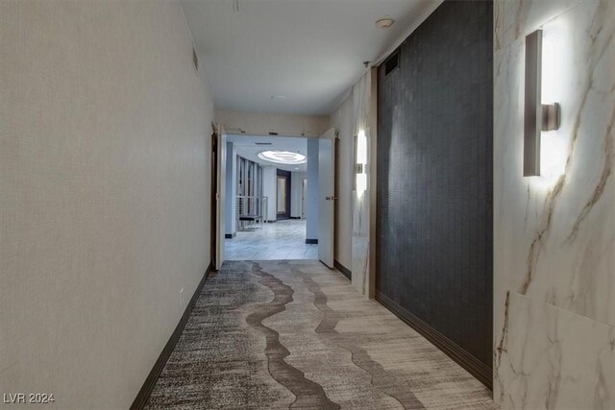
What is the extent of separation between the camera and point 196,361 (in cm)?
229

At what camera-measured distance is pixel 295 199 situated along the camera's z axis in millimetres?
19000

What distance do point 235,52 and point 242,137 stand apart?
5040 mm

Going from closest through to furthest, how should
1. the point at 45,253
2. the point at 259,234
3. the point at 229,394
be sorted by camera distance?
1. the point at 45,253
2. the point at 229,394
3. the point at 259,234

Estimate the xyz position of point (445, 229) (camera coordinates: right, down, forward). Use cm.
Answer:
(101, 18, 252)

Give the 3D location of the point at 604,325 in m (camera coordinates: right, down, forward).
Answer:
(1.10, 0.45, 1.28)

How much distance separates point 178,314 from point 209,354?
49 centimetres

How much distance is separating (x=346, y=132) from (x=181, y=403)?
4.14 meters

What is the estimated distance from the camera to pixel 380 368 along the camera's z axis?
2.25 meters

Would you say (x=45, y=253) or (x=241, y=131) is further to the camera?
(x=241, y=131)

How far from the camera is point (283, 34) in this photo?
3166 mm

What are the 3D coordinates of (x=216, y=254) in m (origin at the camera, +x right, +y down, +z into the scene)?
(-1.34, 0.74, 5.08)

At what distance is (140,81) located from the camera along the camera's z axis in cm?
171

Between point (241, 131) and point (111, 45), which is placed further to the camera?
point (241, 131)

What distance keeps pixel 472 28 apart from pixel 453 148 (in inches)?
30.1

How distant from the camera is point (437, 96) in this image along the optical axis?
8.59 feet

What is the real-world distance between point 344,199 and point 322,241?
1.08 meters

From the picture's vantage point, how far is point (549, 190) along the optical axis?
5.02 feet

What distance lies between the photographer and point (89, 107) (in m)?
1.17

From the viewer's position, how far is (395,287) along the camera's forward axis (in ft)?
11.0

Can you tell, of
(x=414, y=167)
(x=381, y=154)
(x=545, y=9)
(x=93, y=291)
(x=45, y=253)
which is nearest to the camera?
(x=45, y=253)

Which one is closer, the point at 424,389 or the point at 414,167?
the point at 424,389

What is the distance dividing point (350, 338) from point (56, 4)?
2616 millimetres
